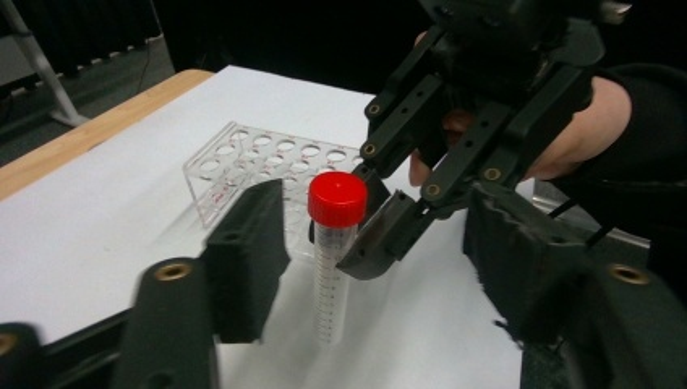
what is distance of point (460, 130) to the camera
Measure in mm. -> 180 mm
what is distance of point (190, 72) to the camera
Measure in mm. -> 637 mm
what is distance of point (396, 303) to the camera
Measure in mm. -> 280 mm
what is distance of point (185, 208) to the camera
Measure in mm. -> 357 mm
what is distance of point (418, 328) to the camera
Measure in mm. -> 265 mm
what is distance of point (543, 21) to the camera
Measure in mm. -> 125 mm
